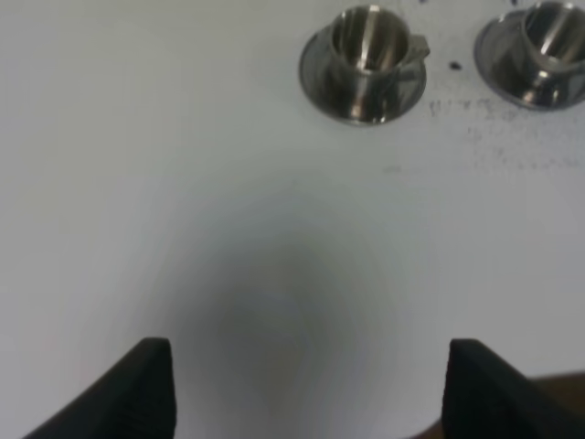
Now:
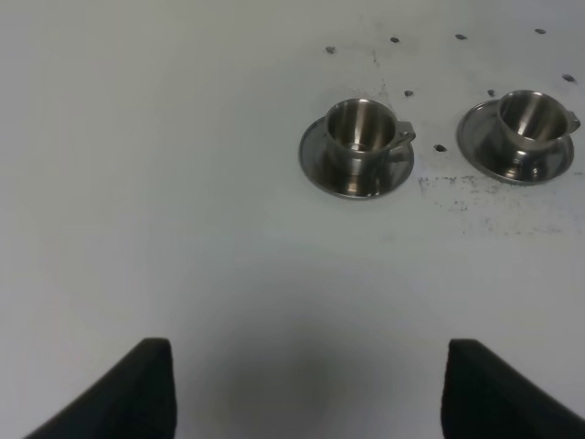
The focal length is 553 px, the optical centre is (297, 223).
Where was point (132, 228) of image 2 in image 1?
[113, 152]
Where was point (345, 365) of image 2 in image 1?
[344, 306]
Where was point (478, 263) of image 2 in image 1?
[488, 199]
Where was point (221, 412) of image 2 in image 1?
[215, 353]
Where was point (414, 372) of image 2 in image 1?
[416, 315]
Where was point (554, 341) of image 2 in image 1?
[562, 283]
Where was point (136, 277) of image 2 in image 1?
[121, 208]
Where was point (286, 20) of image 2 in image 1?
out of view
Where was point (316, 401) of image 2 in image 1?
[313, 343]
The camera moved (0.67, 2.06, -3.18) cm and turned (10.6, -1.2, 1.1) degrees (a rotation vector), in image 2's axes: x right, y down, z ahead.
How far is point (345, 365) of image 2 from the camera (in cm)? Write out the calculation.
Match in image 1: (344, 306)
Lens distortion: small
With the camera's turn undone = (344, 306) rotated by (-10.6, 1.2, -1.1) degrees = (361, 414)
Shift in y = 414 - 365 = 49 px
Pixels from centre = 414 - 223 = 191 px
Depth = (focal length · move down - pixels from centre · move ahead) / shift = (553 · 2.06 - 191 · (-3.18)) / 49 = (1139.18 - (-607.38)) / 49 = 1746.56 / 49 = 35.6 cm
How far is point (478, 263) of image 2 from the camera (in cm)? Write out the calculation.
Match in image 1: (488, 199)
Lens distortion: small
With the camera's turn undone = (488, 199) rotated by (-10.6, 1.2, -1.1) degrees = (503, 298)
Shift in y = 298 - 263 = 35 px
Pixels from centre = 298 - 223 = 75 px
Depth = (focal length · move down - pixels from centre · move ahead) / shift = (553 · 2.06 - 75 · (-3.18)) / 35 = (1139.18 - (-238.5)) / 35 = 1377.68 / 35 = 39.4 cm
